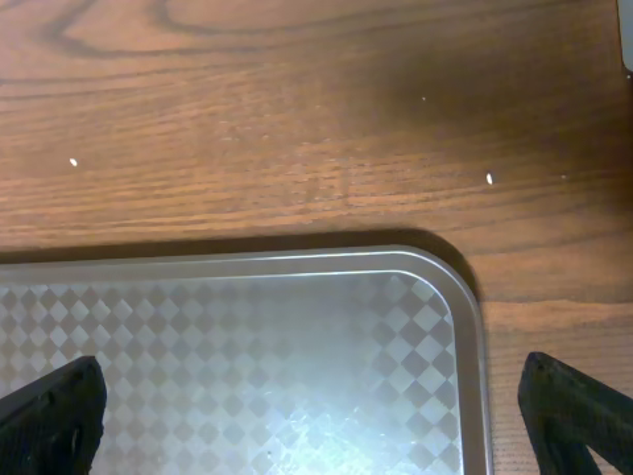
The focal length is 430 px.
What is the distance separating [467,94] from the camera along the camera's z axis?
0.870ft

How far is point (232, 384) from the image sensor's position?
27.7 cm

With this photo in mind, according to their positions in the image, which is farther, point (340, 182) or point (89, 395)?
point (340, 182)

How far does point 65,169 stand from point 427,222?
26.8 cm

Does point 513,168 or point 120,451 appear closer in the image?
point 513,168

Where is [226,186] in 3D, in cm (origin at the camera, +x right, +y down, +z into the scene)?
(-6.2, -3.5, 29.1)

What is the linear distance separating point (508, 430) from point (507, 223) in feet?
0.389

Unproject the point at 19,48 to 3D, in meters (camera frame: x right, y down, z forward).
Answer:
(-0.241, -0.154, 0.335)

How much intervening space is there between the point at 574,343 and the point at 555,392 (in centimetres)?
18.9

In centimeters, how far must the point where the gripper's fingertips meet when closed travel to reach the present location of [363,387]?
17.9

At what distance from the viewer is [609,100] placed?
250mm

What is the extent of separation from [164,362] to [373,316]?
0.146 metres

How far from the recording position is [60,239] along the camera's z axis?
31.3 centimetres

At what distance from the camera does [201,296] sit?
0.286m

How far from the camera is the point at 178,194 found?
0.974ft

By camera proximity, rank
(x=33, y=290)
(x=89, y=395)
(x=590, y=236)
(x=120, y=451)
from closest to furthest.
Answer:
(x=89, y=395) → (x=590, y=236) → (x=120, y=451) → (x=33, y=290)

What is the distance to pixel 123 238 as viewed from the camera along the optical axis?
303mm

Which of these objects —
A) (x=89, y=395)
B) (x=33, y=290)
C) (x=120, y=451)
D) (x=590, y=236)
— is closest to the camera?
(x=89, y=395)

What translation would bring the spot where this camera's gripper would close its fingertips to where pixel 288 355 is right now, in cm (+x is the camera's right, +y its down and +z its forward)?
(-1.5, 4.0, 17.7)

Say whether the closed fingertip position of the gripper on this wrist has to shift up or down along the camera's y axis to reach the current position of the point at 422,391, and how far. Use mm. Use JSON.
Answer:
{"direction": "down", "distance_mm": 56}

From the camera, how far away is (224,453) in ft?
0.901

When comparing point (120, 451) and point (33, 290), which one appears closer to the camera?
point (120, 451)

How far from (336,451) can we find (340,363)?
5.3 cm

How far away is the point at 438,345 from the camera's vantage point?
255 mm

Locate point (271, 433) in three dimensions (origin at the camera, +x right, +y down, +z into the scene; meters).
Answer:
(-0.029, 0.124, 0.270)

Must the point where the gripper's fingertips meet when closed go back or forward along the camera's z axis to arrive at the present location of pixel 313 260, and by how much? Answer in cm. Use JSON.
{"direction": "forward", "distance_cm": 17.6}

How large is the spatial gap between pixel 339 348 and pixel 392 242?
2.90 inches
